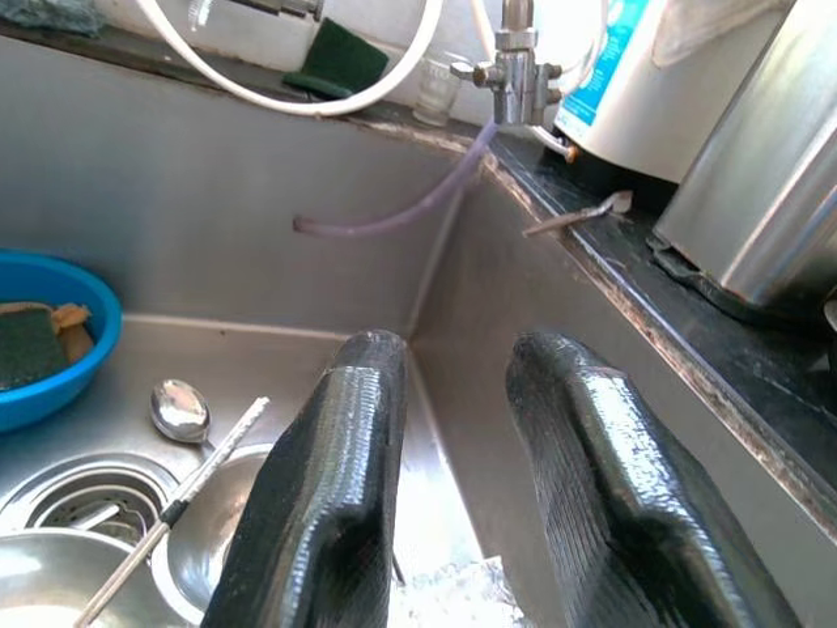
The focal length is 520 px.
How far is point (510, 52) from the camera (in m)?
0.297
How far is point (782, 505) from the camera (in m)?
0.195
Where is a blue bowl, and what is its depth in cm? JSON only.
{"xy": [52, 339], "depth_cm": 39.9}
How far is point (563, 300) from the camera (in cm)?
32.7
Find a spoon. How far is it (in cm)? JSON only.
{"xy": [178, 411], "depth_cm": 40.0}
